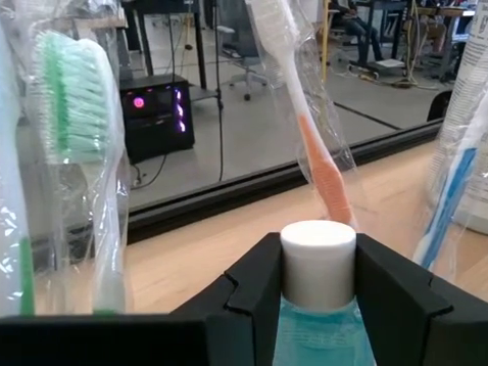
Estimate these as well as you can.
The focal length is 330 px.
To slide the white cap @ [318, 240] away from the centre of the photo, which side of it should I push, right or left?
left
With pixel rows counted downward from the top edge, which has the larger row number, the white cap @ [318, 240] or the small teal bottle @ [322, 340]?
the small teal bottle
